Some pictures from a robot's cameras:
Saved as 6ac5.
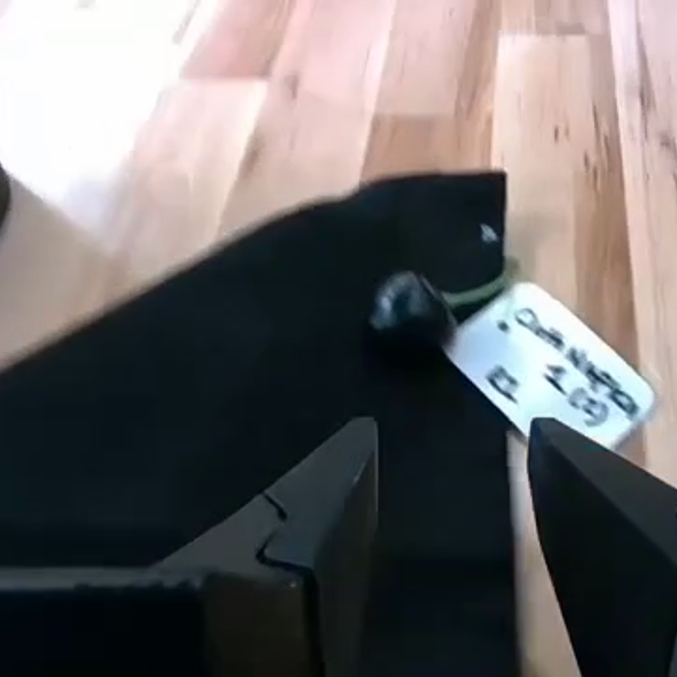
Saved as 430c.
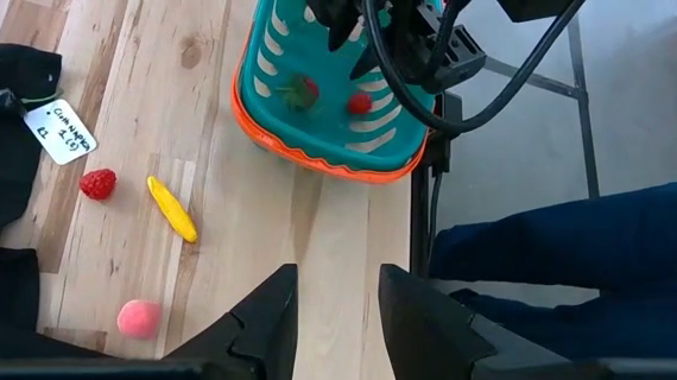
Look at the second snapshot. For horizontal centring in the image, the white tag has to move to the right.
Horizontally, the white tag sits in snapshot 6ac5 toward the right.
